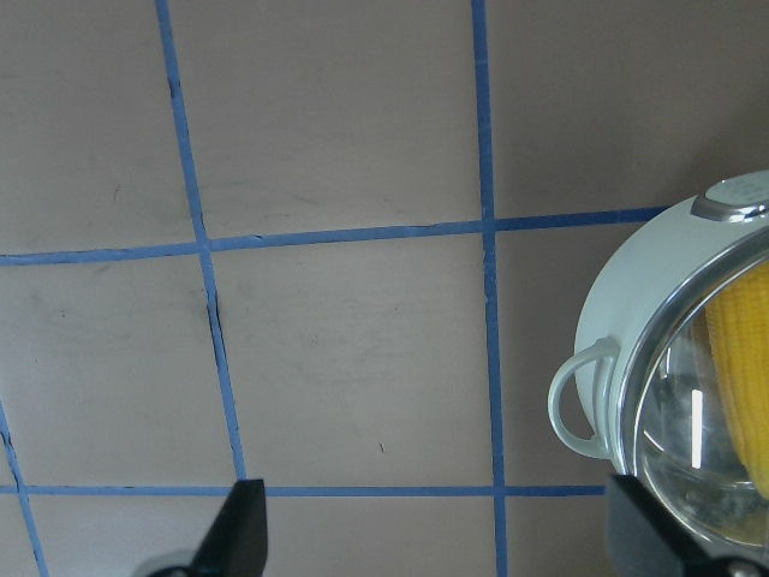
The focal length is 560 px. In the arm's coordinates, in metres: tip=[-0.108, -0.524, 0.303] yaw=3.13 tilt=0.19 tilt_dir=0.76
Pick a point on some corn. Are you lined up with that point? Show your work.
Corn: pixel (738, 311)
Going straight down, the gripper lands at: (454, 273)
Gap right in the picture ≈ 0.176 m
Gap up in the picture ≈ -0.002 m
Picture right, in the arm's axes = (cos(yaw), sin(yaw)) = (cos(3.13), sin(3.13)) = (-1.000, 0.012)
Picture up, in the arm's axes = (-sin(yaw), cos(yaw)) = (-0.012, -1.000)
Move = gap right × picture right + gap up × picture up = 0.176 × (-1.000, 0.012) + (-0.002) × (-0.012, -1.000) = (-0.176, 0.004) m
New position = tip + move = (-0.108, -0.524) + (-0.176, 0.004) = (-0.284, -0.520) m
Length of the move = √((-0.176)² + 0.004²) = 0.176 m
Lined up (within 0.02 m)? 0.176 ≥ 0.02, so no
